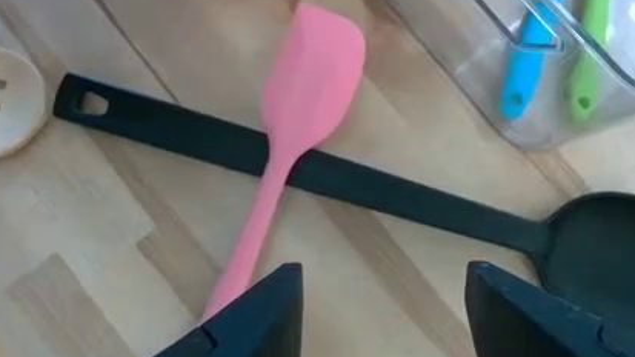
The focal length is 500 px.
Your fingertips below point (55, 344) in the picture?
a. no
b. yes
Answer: a
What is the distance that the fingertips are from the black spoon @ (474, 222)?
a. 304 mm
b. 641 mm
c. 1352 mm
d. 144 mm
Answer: d
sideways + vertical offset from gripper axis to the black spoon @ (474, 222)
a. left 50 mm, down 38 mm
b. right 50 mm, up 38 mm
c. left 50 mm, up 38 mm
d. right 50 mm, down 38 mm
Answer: d
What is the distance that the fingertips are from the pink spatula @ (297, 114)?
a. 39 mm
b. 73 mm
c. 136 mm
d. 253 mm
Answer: c
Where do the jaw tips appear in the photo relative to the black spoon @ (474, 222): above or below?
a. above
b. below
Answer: b
